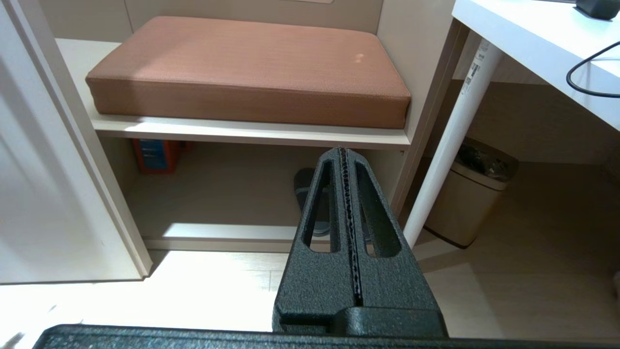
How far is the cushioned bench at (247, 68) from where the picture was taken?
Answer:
Looking through the camera, the cushioned bench at (247, 68) is about 685 millimetres away.
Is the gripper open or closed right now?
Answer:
The gripper looks closed, with its fingers together.
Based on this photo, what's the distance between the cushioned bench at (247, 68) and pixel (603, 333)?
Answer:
The distance of the cushioned bench at (247, 68) from pixel (603, 333) is about 1139 millimetres.
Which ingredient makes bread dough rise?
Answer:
Yeast
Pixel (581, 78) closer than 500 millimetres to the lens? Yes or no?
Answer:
Yes.
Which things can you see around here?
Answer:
There is a brown cushion on a built-in bench, dark footwear, a blue and red box, a white table with a cable, and a bin.
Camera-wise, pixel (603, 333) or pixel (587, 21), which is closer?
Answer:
The nearer to the camera, of pixel (603, 333) and pixel (587, 21), is pixel (587, 21).
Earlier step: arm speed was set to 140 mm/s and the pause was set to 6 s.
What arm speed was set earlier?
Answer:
140 mm/s
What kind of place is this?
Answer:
An indoor room with built-in furniture
